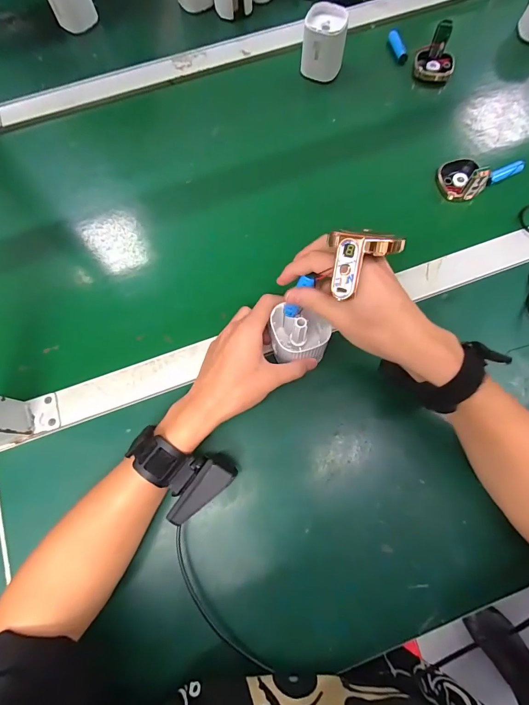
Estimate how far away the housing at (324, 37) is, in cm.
50.1
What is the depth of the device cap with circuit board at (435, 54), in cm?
50.7
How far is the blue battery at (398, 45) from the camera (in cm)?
53.3
